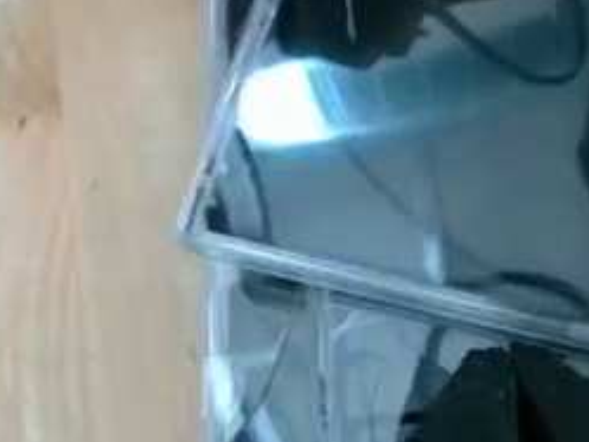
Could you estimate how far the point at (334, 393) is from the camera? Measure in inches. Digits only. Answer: 4.7
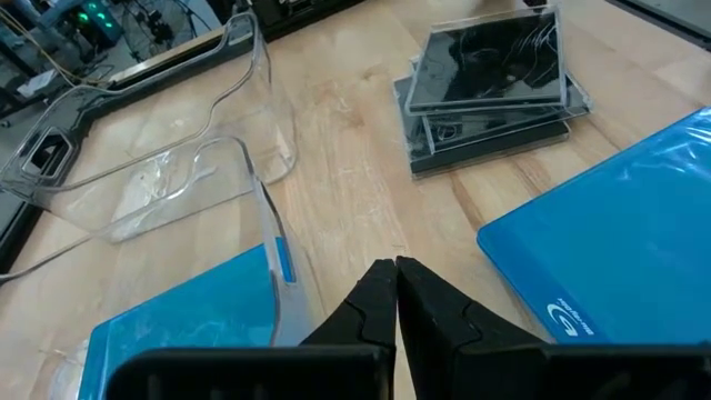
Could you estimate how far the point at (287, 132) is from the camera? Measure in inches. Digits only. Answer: 15.0
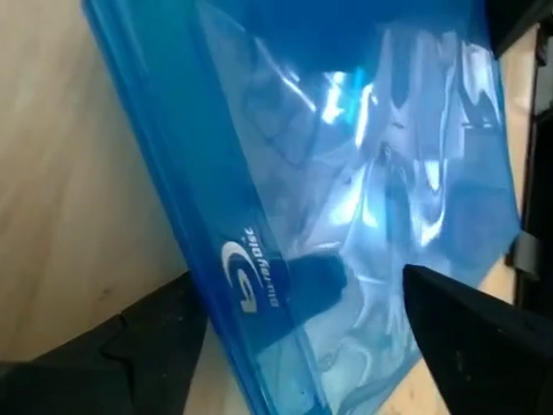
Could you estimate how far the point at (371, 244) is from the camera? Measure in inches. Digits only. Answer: 5.8
